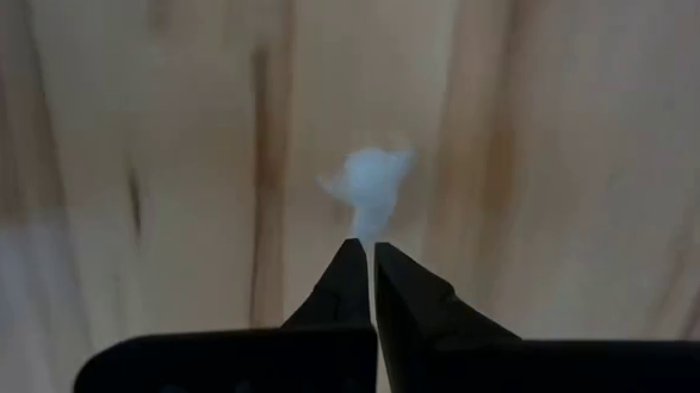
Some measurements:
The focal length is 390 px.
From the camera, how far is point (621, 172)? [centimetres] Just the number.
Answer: 10.9
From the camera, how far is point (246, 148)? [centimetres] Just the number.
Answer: 10.9
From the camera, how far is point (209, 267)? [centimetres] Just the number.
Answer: 12.2
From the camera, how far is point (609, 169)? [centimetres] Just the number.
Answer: 10.9
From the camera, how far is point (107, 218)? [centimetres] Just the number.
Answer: 11.7
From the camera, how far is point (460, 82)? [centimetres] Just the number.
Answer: 10.2
